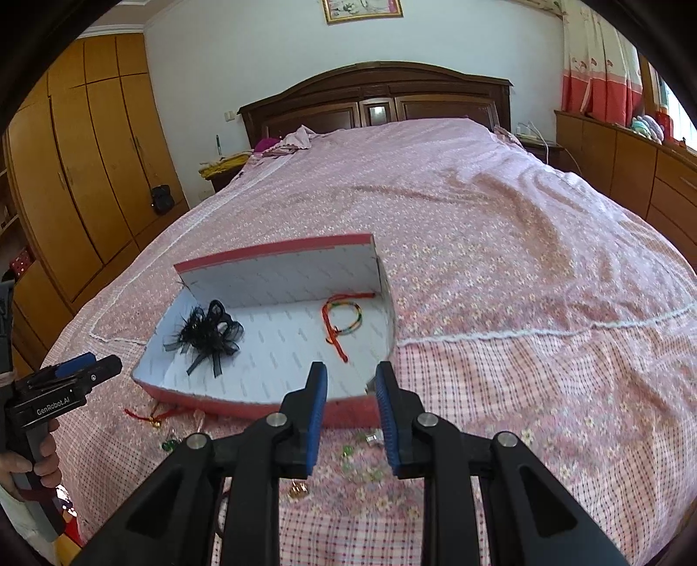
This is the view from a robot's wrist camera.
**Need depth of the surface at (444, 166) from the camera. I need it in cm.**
71.5 cm.

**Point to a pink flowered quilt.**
(522, 261)

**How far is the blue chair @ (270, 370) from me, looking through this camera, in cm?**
Not visible.

